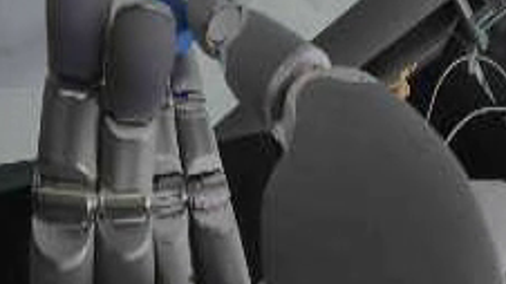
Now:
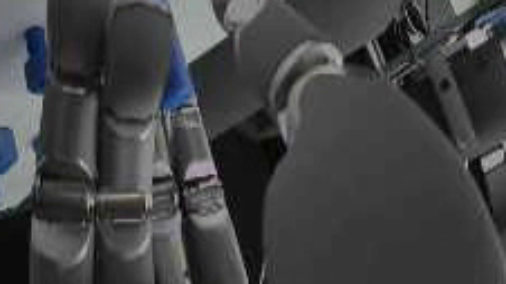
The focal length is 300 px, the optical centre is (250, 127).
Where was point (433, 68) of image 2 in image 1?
out of view
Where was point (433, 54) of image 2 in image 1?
out of view
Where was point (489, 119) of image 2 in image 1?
out of view
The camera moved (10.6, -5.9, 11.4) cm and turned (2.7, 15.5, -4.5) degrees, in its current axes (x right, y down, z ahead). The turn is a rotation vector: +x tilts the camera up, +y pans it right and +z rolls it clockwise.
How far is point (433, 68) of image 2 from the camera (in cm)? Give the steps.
Match in image 1: out of view, so can't triangulate
Depth ≈ 93.8 cm
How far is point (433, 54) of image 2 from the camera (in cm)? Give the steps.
Match in image 1: out of view, so can't triangulate
Depth ≈ 92.9 cm
